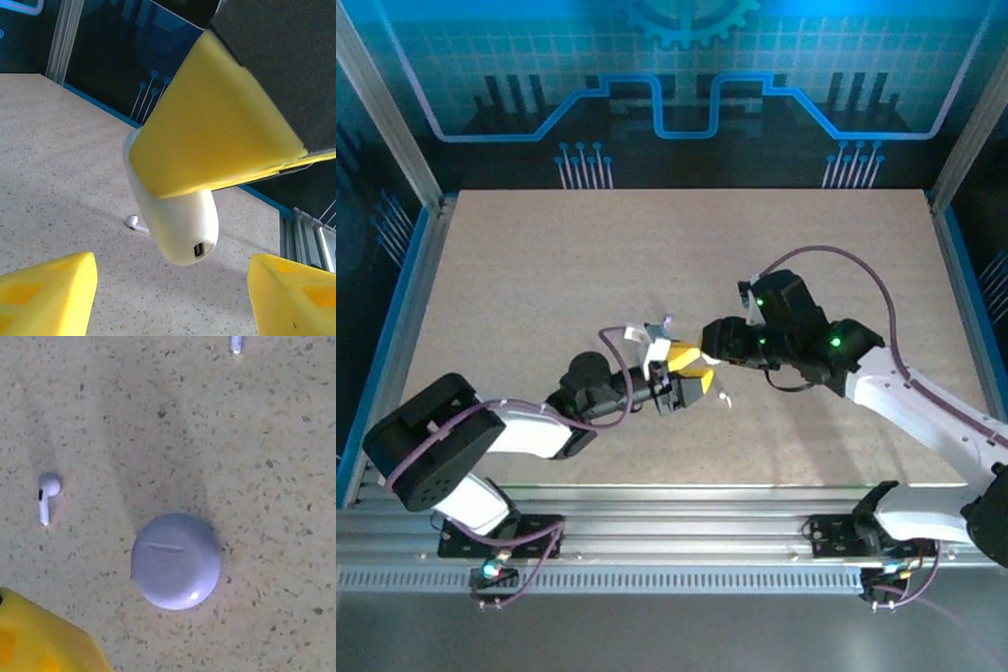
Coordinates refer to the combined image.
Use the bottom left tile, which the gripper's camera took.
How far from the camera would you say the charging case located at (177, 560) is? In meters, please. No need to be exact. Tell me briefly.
The distance from the camera to the charging case located at (177, 560) is 0.28m.
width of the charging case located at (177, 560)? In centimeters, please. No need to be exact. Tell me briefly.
The charging case located at (177, 560) measures 5cm across.
